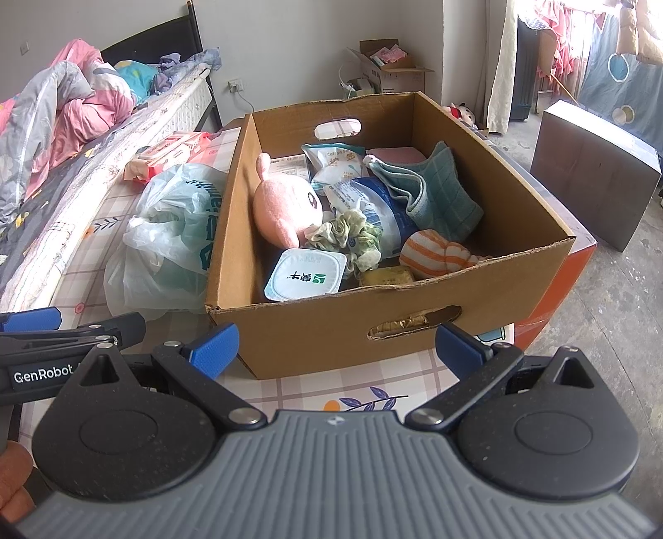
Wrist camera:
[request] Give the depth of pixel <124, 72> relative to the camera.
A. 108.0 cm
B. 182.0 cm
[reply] A.
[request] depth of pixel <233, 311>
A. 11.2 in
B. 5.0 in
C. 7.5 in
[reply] C.
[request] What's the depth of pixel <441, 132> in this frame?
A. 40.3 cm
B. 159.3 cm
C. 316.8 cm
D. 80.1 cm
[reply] A.
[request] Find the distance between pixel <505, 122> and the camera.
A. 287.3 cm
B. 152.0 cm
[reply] B.
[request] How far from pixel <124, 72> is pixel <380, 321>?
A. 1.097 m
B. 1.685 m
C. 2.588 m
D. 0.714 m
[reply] B.
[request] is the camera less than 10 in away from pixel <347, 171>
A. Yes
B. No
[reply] B.
